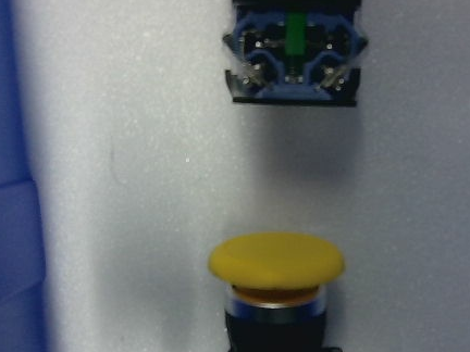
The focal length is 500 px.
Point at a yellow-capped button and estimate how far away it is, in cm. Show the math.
Position in the image: (257, 261)
Edge pixels: (209, 261), (343, 261)
Apparent size = 343 - 209 = 134 px
Physical size ≈ 4.1 cm
Distance from the camera = focal length × physical size / apparent size = 500 × 4.1 / 134 = 15.3 cm
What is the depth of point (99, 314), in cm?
17.8
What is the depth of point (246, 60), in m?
0.138
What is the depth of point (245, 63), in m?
0.139
